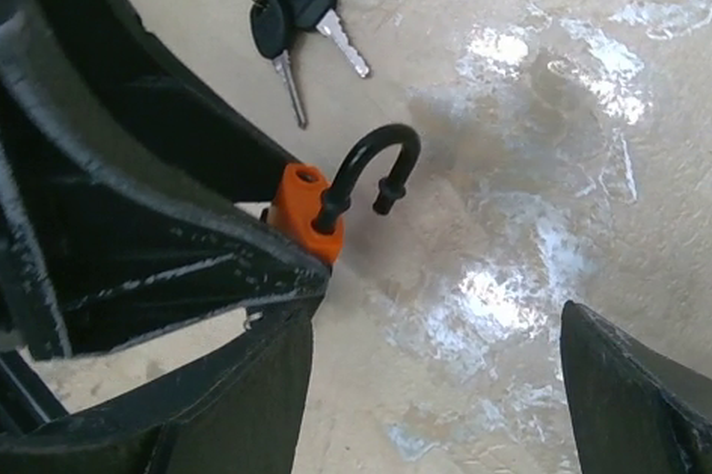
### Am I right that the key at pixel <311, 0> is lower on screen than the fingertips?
no

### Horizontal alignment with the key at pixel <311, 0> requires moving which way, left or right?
left

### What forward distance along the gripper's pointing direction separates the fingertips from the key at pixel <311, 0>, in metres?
0.166

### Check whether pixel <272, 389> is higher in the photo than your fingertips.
no

